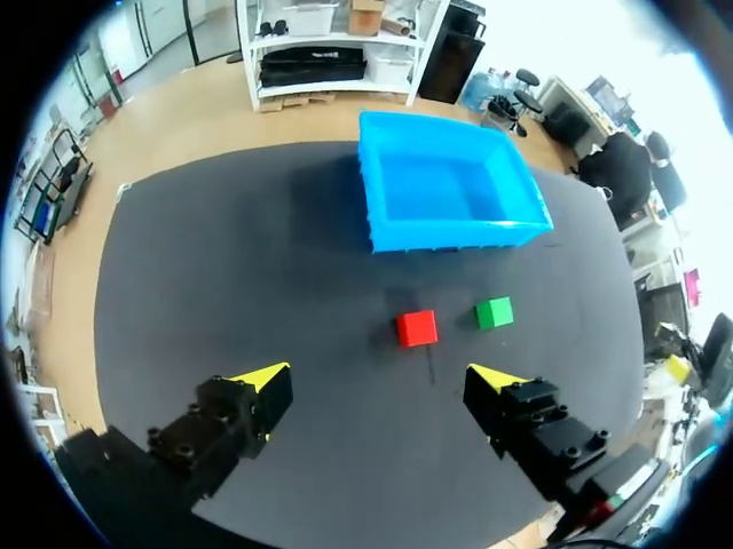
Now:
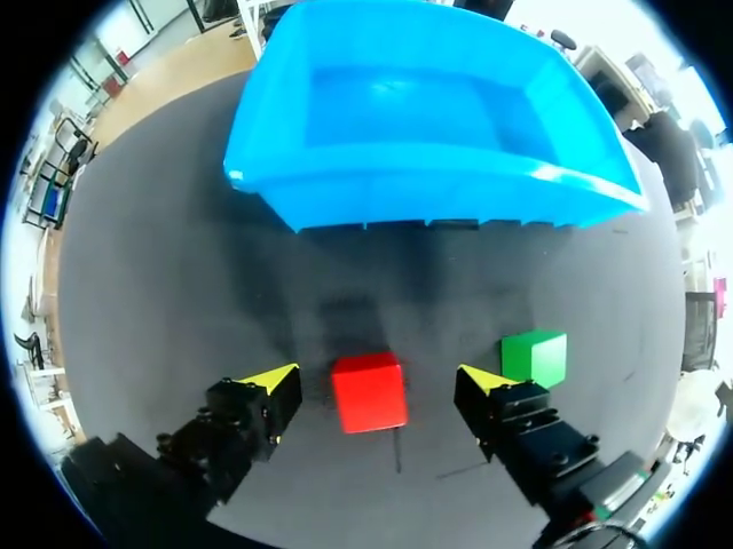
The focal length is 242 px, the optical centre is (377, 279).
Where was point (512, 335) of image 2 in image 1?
[480, 302]
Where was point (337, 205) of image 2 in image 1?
[402, 241]
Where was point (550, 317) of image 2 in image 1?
[501, 293]
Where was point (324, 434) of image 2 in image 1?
[392, 361]
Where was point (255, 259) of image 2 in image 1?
[349, 267]
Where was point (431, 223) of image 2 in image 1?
[435, 249]
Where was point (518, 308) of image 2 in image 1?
[482, 289]
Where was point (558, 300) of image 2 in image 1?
[505, 286]
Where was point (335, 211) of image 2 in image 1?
[398, 243]
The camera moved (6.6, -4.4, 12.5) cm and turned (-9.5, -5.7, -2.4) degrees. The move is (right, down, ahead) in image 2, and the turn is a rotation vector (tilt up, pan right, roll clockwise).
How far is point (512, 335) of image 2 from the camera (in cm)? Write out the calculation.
Match in image 1: (480, 302)
Lens distortion: too large to triangulate
Depth by eye ≈ 12.8 cm
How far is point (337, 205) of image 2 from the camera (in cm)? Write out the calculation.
Match in image 1: (402, 241)
Lens distortion: small
Without the rotation = (402, 241) rotated by (9.5, 5.7, 2.4) degrees = (431, 199)
Disparity in x = 431 - 337 = 94 px
Pixels from centre = 431 - 377 = 54 px
Depth = (focal length · move right - pixels from centre · move ahead) / disparity = (242 · 6.6 - 54 · 12.5) / 94 = (1597.2 - 675) / 94 = 922.2 / 94 = 9.8 cm
